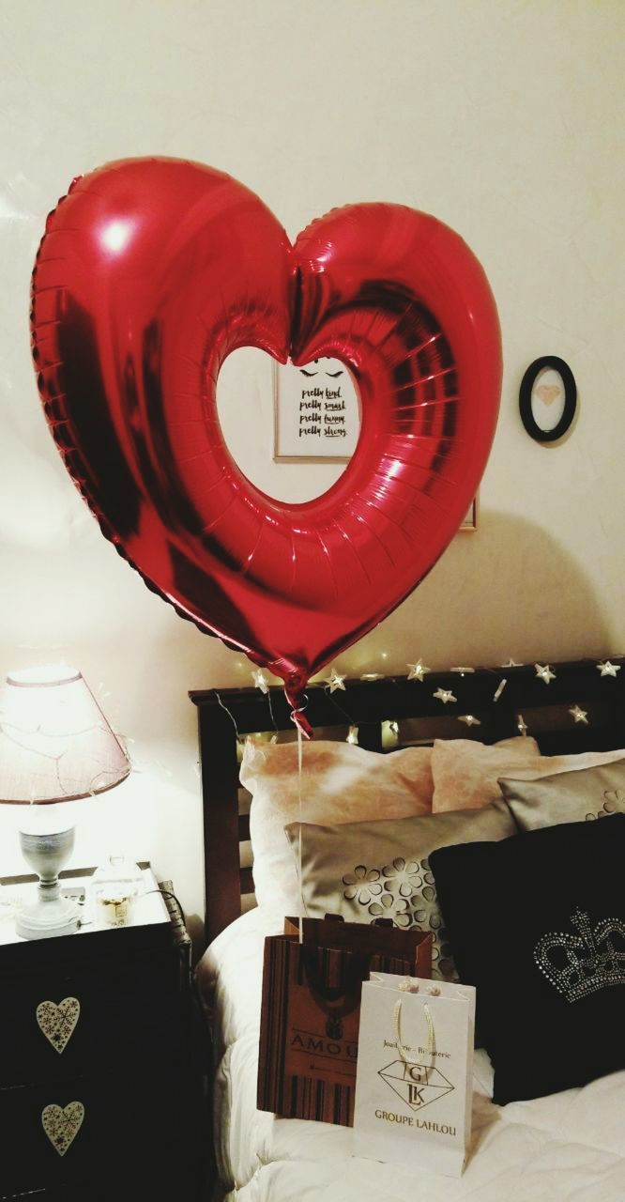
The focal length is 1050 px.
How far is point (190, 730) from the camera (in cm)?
240.6
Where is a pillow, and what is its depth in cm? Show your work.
Location: (388, 868)
Edges: (303, 880), (514, 829)
Size in pixels = sqrt((514 - 303)^2 + (880 - 829)^2) = 217 px
True size: about 40.7 cm
Depth = focal length * true size / size in pixels = 1050 * 40.7 / 217 = 196.9 cm
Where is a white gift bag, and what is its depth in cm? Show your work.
Location: (414, 1071)
Edges: (414, 978), (414, 1164)
Size in pixels = 1164 - 978 = 186 px
True size: about 28.0 cm
Depth = focal length * true size / size in pixels = 1050 * 28.0 / 186 = 158.1 cm
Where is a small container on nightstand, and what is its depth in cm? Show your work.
Location: (115, 892)
Edges: (108, 926), (123, 856)
Size in pixels = sqrt((123 - 108)^2 + (926 - 856)^2) = 72 px
True size: about 14.1 cm
Depth = focal length * true size / size in pixels = 1050 * 14.1 / 72 = 205.6 cm
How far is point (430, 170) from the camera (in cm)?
247.8
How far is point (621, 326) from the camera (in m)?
2.704
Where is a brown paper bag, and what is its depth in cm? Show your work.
Location: (322, 1009)
Edges: (279, 1113), (358, 923)
Size in pixels = sqrt((358 - 279)^2 + (1113 - 923)^2) = 206 px
True size: about 32.6 cm
Depth = focal length * true size / size in pixels = 1050 * 32.6 / 206 = 166.2 cm
